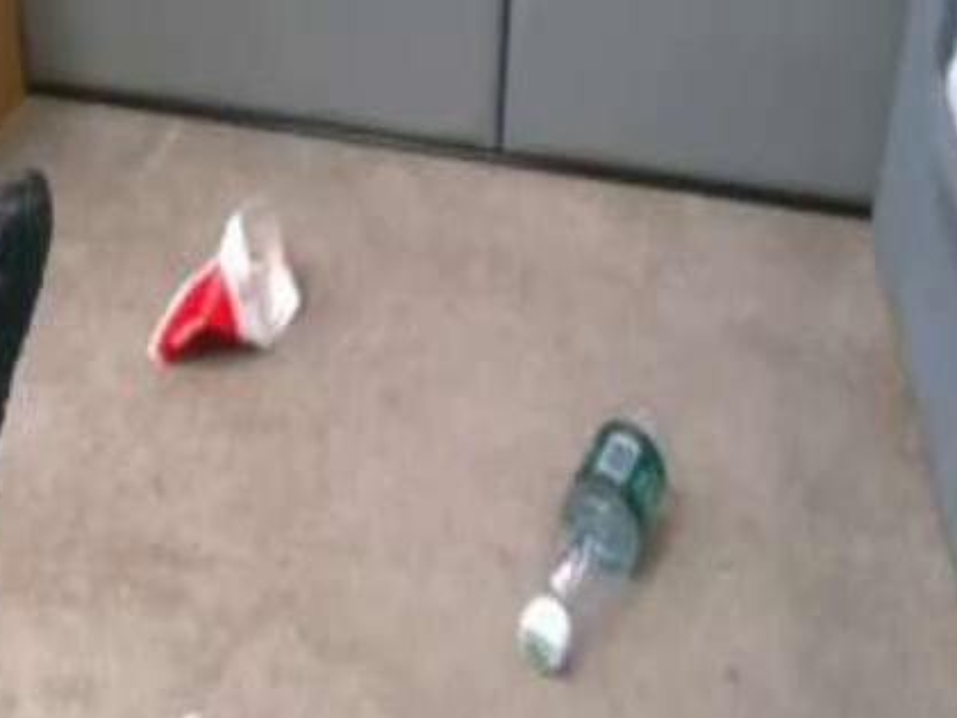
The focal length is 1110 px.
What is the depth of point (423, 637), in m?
0.709
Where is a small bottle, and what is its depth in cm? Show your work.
Position in the image: (617, 489)
Opposite edges: (560, 538), (636, 566)
Span in the image = sqrt((636 - 560)^2 + (566 - 538)^2) = 81 px
Physical span ≈ 5.5 cm
Distance from the camera = focal length * physical span / span in the image = 1110 * 5.5 / 81 = 75.4 cm
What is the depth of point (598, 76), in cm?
118.0
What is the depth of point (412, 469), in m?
0.837
